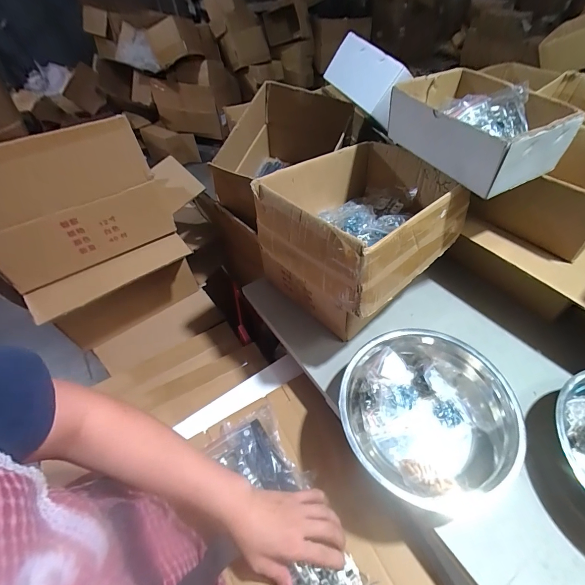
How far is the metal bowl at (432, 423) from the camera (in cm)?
48.3
